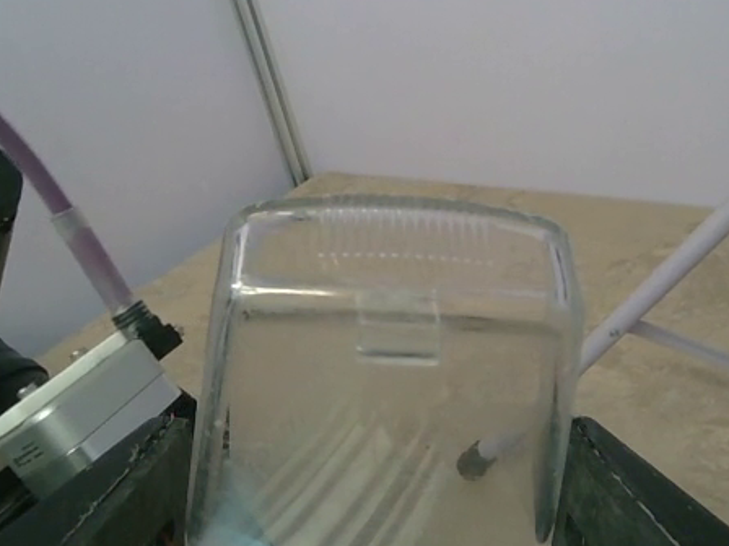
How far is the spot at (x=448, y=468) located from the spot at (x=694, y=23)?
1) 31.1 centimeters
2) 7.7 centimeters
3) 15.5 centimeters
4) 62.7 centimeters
4
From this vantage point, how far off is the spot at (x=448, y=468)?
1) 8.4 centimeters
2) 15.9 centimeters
1
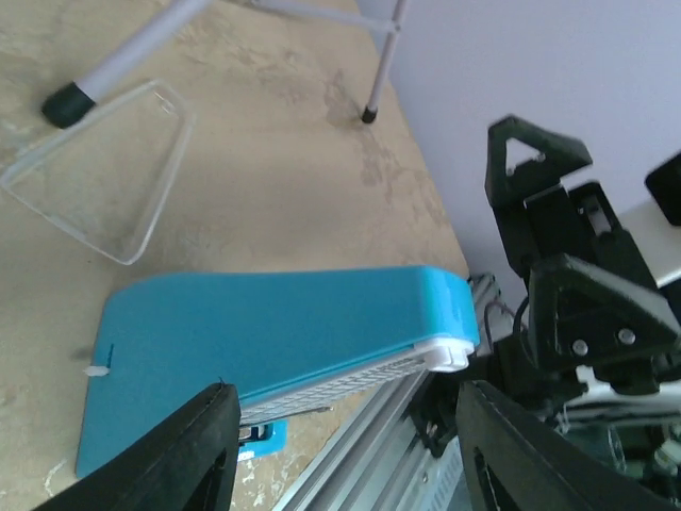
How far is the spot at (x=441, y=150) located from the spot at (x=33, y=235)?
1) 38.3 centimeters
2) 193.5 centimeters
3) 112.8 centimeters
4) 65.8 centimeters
4
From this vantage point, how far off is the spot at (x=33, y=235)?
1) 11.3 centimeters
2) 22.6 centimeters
2
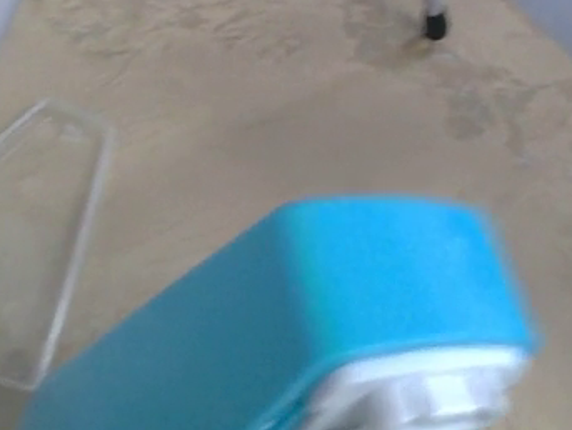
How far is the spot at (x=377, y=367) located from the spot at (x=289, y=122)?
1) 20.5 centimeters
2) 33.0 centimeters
2
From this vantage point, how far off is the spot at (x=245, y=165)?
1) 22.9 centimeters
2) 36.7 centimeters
2
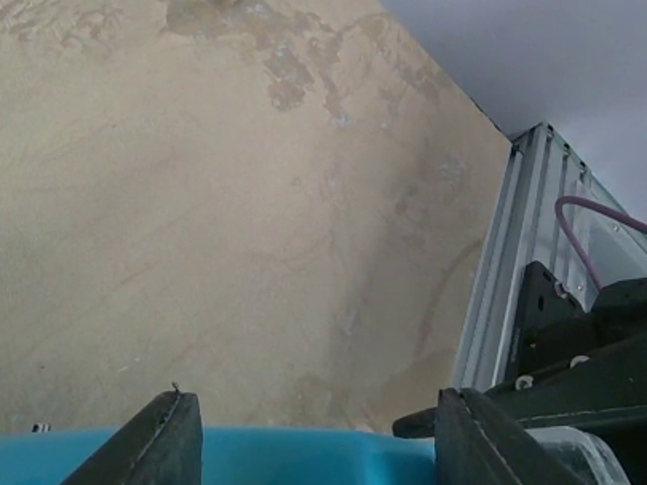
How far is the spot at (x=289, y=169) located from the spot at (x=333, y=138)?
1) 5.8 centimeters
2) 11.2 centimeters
1
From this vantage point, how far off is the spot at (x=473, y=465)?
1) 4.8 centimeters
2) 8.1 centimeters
2
